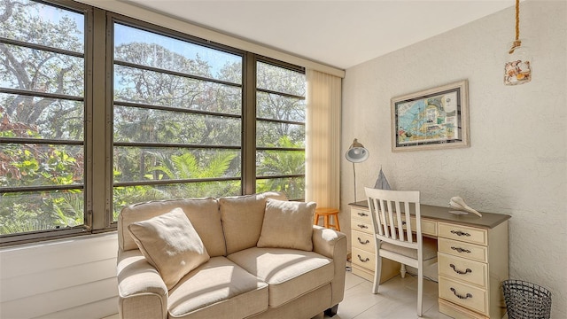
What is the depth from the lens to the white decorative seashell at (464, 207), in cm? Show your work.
Edge pixels: (448, 202), (482, 214)
Real size parallel to the image plane ≈ 29.6 cm
Size in pixels = √((482 − 448)² + (214 − 202)²) = 36 px
Focal length ≈ 260 px
Depth = focal length × real size ÷ size in pixels = 260 × 29.6 ÷ 36 = 213.8 cm
